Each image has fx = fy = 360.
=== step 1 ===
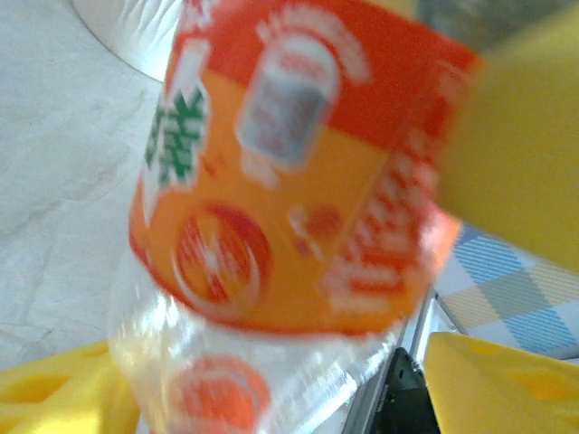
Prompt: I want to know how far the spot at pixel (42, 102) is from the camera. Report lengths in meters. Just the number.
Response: 0.34

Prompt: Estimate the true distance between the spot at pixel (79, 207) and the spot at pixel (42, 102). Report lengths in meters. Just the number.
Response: 0.11

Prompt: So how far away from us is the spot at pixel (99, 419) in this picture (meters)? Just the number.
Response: 0.07

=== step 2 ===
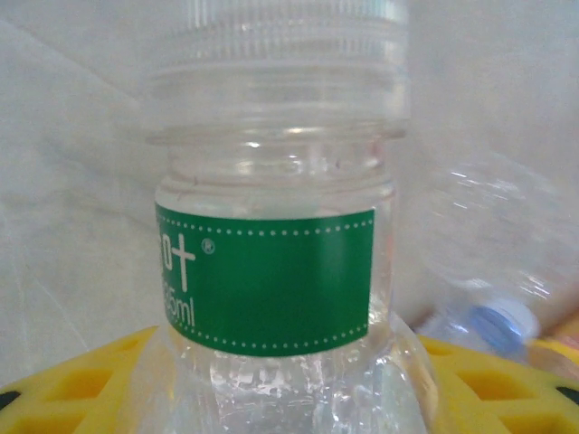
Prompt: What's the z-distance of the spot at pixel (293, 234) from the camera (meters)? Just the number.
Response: 0.07

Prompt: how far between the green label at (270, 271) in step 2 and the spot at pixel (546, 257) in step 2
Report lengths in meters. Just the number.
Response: 0.31

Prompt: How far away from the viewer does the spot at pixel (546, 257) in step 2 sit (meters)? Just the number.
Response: 0.29

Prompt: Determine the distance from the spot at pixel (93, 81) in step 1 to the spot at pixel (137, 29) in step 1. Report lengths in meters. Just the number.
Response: 0.08

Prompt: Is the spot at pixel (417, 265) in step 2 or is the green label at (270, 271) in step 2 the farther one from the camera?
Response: spot at pixel (417, 265) in step 2

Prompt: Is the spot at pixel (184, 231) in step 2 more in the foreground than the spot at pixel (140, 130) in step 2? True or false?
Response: True.

